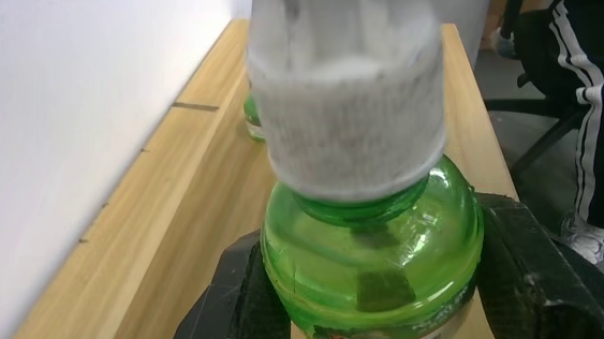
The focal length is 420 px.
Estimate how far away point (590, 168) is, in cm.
91.6
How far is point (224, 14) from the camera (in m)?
0.472
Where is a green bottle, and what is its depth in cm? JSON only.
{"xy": [389, 262], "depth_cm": 7.0}
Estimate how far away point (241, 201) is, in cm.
27.4
